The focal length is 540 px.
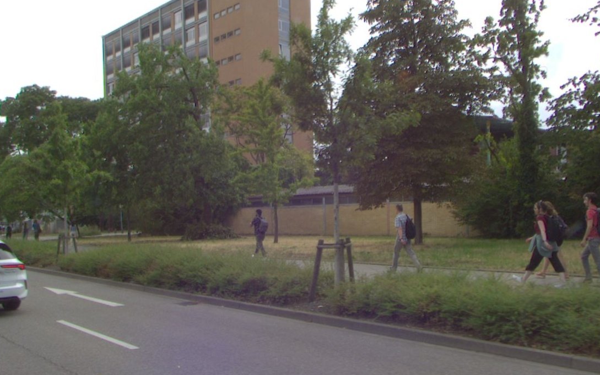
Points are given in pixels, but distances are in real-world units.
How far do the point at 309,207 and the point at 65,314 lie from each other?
30138 millimetres

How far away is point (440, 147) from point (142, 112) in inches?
675

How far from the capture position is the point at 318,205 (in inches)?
1518

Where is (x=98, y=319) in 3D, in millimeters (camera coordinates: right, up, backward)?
(-3444, -2167, -8978)

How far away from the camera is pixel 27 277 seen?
9.42 m

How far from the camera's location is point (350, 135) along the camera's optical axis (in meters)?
9.86

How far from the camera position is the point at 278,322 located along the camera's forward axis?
8663 millimetres

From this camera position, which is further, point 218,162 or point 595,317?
point 218,162

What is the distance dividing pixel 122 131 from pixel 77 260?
14.7 meters

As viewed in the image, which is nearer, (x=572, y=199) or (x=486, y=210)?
(x=572, y=199)

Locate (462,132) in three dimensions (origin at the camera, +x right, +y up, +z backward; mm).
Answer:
(6262, 2017, -21401)

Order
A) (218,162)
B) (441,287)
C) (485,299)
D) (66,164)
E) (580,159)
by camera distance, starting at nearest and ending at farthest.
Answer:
1. (485,299)
2. (441,287)
3. (66,164)
4. (580,159)
5. (218,162)

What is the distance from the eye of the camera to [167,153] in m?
31.8

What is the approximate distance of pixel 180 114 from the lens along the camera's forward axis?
32.4m

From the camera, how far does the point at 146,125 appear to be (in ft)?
108

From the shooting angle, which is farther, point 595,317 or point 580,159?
point 580,159

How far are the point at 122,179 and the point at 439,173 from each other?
2220 centimetres

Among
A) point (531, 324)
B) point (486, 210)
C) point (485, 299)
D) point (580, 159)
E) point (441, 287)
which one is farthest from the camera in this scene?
point (486, 210)

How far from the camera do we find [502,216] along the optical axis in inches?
1050

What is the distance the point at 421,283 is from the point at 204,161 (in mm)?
23010

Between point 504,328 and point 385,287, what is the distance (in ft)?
6.65

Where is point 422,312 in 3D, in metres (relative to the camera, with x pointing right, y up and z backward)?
(1.71, -1.68, -7.53)

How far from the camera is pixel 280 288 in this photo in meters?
9.76
